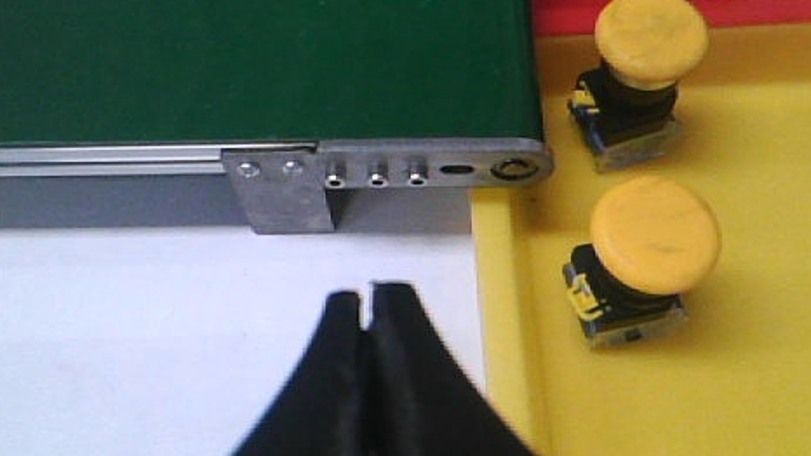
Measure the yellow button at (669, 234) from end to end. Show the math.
Actual size ≈ 3.8 cm
Opposite edges: (590, 234), (719, 234)
Apparent size = 719 - 590 = 129 px
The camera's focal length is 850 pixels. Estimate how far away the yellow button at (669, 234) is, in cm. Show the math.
Distance = focal length * actual size / apparent size = 850 * 3.8 / 129 = 25.0 cm
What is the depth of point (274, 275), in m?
0.346
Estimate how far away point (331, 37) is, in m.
0.316
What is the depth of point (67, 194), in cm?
37.0
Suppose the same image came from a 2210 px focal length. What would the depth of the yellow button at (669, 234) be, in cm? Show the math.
Distance = focal length * actual size / apparent size = 2210 * 3.8 / 129 = 65.1 cm
